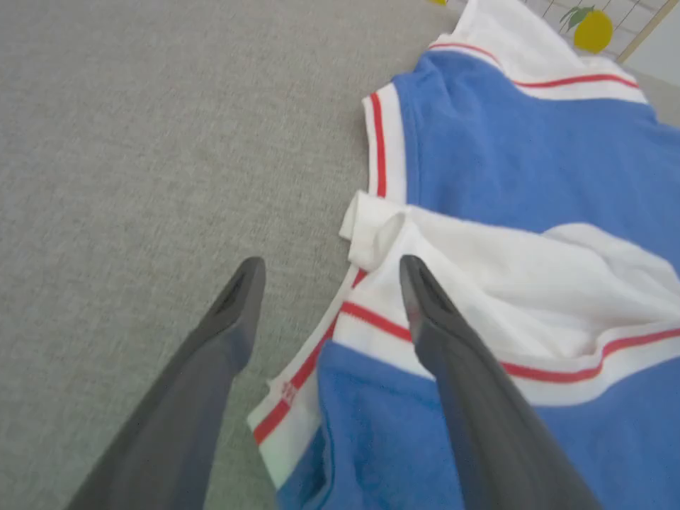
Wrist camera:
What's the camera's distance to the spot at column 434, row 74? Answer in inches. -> 7.7 in
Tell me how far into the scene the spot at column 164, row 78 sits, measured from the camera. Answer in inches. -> 7.3 in
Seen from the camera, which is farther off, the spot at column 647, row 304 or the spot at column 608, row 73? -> the spot at column 608, row 73
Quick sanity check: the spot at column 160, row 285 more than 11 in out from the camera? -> no
